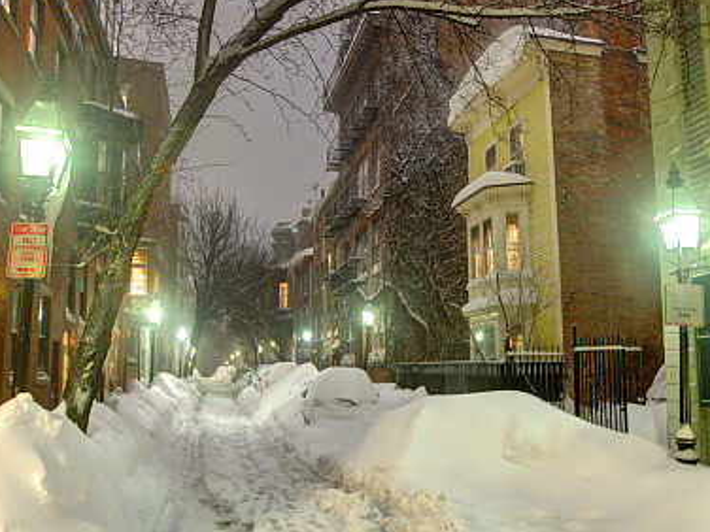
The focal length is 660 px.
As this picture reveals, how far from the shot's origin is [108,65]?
2266cm

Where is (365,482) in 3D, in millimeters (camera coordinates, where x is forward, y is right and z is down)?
(8500, 163, 2828)

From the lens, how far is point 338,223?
36793 mm

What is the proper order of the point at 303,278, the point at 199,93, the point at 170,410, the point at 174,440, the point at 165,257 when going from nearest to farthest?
the point at 199,93 < the point at 174,440 < the point at 170,410 < the point at 165,257 < the point at 303,278

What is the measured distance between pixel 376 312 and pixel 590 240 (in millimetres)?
13332

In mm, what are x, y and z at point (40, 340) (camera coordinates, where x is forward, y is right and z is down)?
(15992, -7229, 1775)

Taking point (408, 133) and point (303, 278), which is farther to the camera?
point (303, 278)

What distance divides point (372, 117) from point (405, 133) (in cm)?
466

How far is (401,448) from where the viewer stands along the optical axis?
8.86 metres

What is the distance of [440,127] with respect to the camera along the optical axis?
27722 millimetres

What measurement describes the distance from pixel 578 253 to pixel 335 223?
19.5 metres

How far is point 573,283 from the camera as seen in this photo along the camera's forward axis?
1914cm

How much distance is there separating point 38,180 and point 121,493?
3.98 metres

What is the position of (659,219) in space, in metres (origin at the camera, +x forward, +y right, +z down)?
(8.86, 4.25, -0.63)

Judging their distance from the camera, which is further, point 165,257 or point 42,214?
point 165,257

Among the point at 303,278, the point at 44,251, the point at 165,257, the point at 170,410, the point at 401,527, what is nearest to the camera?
the point at 401,527

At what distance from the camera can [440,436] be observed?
28.1 ft

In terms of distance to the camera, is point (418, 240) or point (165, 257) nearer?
point (418, 240)

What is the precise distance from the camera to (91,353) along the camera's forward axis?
9058 millimetres

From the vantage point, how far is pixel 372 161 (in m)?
32.7

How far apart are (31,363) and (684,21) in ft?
46.4

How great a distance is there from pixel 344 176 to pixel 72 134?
23.3 meters

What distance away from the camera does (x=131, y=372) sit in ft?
94.7
